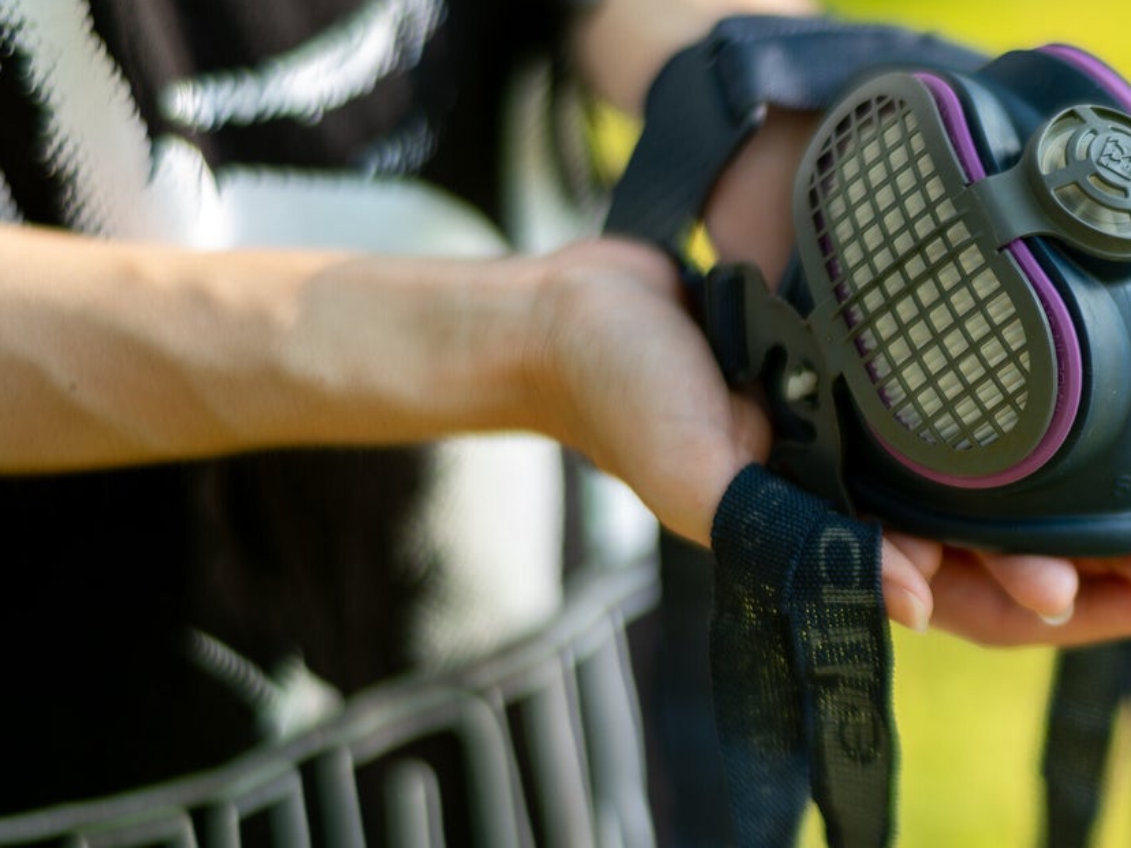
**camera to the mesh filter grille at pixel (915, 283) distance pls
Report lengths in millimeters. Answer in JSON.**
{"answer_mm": 548}

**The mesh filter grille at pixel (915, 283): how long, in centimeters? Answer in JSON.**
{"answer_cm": 8.1}

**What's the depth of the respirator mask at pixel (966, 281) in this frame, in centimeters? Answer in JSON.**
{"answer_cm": 54.2}

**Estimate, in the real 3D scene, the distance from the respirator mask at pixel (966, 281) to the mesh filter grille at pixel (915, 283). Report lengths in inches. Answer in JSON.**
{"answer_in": 0.5}

